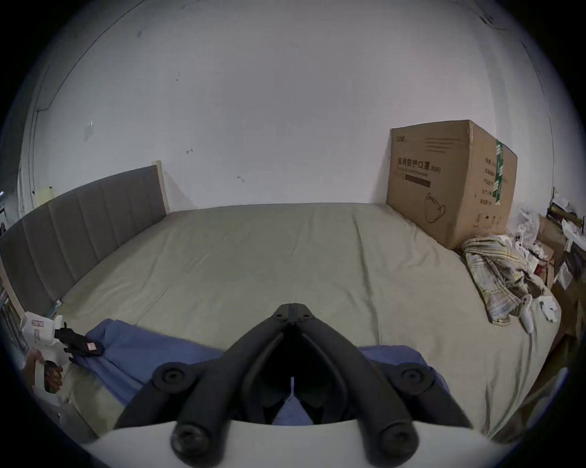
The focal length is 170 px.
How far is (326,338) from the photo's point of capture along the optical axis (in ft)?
0.23

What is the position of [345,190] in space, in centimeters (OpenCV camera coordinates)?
(32.3, -26.5, 100.4)

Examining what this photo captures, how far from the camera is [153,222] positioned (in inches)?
33.55

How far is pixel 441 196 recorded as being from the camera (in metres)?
0.53

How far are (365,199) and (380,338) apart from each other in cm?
93.1

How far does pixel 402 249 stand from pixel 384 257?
0.10 m

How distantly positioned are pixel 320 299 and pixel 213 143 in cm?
101.0

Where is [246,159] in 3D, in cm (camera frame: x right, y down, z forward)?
(-26.8, -43.7, 92.5)

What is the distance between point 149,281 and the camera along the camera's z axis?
37.8cm

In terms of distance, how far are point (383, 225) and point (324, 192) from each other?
1.429 ft

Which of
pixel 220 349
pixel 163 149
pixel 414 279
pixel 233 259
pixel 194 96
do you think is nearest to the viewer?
pixel 220 349

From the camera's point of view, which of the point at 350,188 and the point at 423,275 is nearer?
the point at 423,275

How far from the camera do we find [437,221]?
0.56 meters

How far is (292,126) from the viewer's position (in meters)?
0.84

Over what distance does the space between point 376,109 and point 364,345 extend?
113.4 cm

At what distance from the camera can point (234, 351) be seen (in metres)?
0.06

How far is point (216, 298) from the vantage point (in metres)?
0.35

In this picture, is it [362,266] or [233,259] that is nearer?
[362,266]

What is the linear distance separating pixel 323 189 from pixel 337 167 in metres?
0.16

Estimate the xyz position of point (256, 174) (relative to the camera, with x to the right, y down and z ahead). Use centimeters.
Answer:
(-21.3, -35.2, 96.4)

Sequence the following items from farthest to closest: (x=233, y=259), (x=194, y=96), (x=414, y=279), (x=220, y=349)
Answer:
1. (x=194, y=96)
2. (x=233, y=259)
3. (x=414, y=279)
4. (x=220, y=349)

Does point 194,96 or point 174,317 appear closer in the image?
point 174,317

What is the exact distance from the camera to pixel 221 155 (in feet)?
2.98
